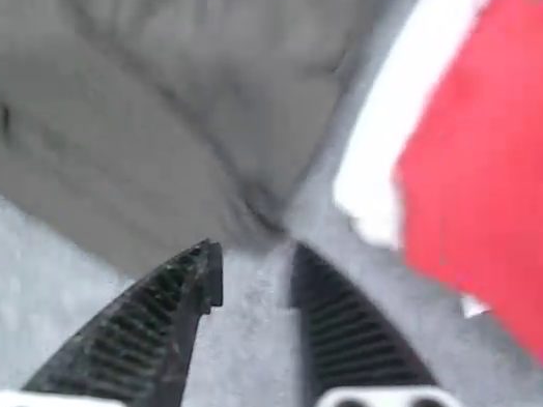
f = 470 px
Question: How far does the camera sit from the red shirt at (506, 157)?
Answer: 0.150 m

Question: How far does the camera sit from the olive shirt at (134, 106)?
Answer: 0.179 m

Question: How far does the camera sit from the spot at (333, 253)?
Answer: 0.207 m

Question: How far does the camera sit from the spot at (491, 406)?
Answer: 0.243 m

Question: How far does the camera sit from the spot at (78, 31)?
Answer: 0.169 m

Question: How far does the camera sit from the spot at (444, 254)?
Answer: 0.152 m

